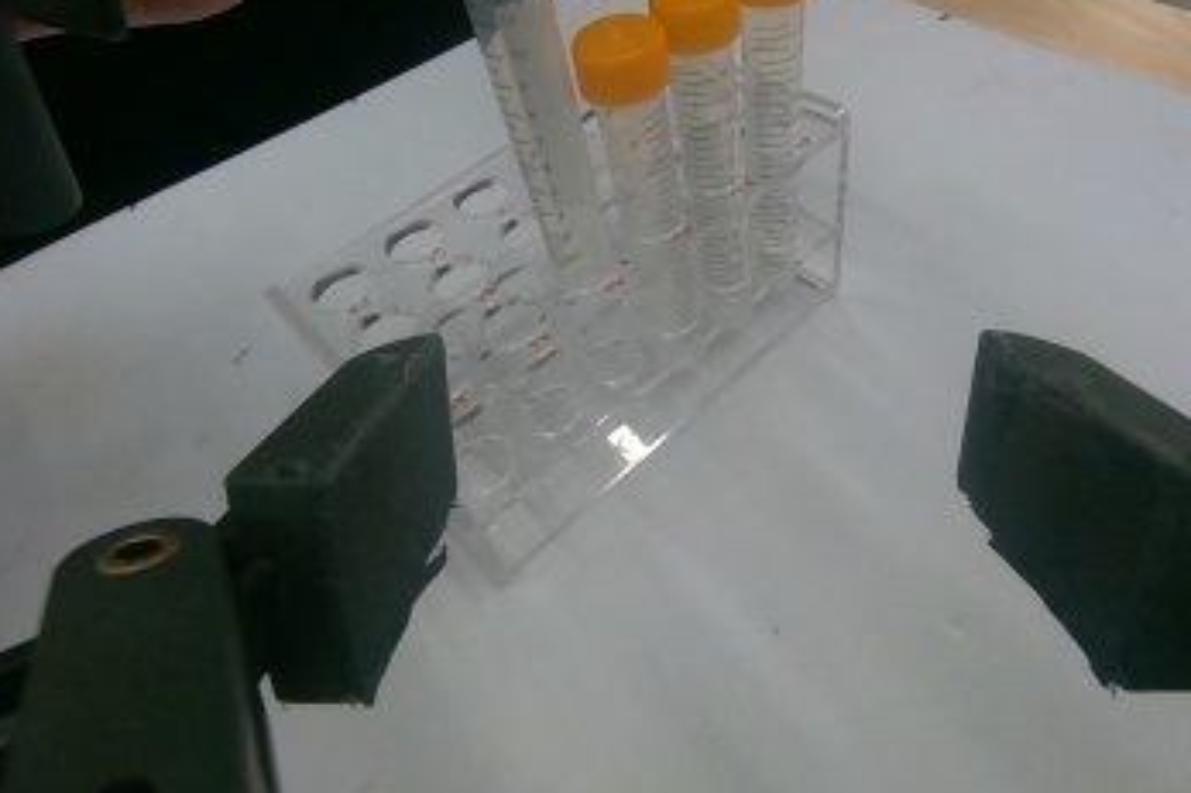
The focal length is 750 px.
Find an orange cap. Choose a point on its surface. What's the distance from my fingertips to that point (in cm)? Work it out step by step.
Where the fingertips would meet: pixel (713, 431), depth ≈ 11.2 cm
Orange cap: pixel (688, 15), depth ≈ 16.5 cm
Ahead = object depth − fingertip depth = 16.5 − 11.2 = 5.3 cm
Right of the fingertips ≈ -0.1 cm
Down from the fingertips ≈ -8.9 cm
Total distance = √(ahead² + right² + down²) = √(5.3² + (-0.1)² + (-8.9)²) = 10.4 cm
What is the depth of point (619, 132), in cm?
17.0
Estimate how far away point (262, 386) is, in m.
0.283
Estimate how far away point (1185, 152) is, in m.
0.286
